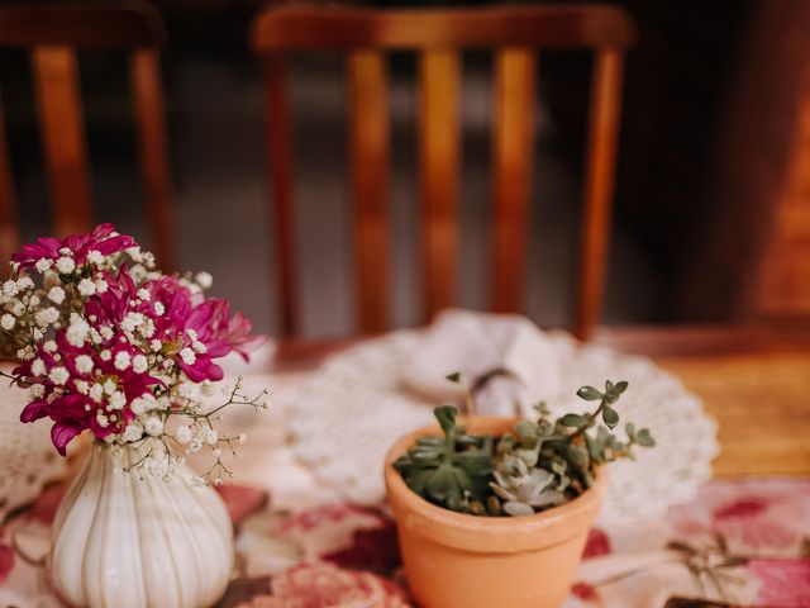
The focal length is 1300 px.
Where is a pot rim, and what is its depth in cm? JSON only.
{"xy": [481, 525], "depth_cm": 69.6}
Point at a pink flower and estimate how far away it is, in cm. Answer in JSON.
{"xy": [79, 402], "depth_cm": 66.5}
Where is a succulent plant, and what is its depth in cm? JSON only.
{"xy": [520, 457], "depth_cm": 72.9}
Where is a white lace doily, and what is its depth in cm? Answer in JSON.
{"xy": [386, 411], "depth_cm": 94.2}
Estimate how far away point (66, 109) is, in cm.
119.0
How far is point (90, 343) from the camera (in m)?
0.664
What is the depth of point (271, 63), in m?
1.207
